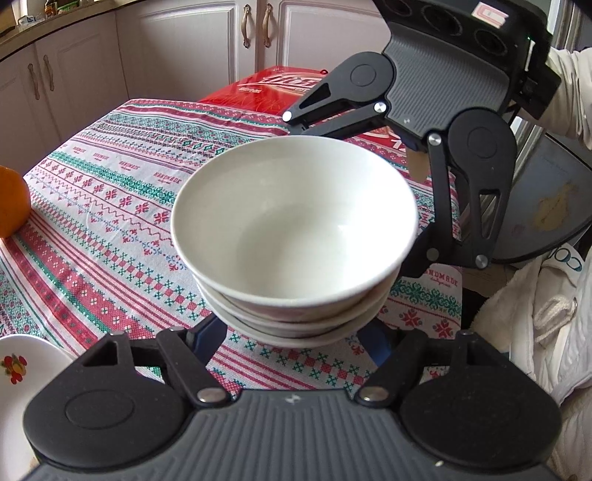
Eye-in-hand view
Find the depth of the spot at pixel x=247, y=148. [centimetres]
15.2 centimetres

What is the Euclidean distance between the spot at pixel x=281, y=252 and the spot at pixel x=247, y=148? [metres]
0.064 metres

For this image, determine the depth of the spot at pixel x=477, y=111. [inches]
4.4 inches

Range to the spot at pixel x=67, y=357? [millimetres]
141 millimetres

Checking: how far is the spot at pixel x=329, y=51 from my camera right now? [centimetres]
61.6 centimetres

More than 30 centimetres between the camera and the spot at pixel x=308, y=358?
no

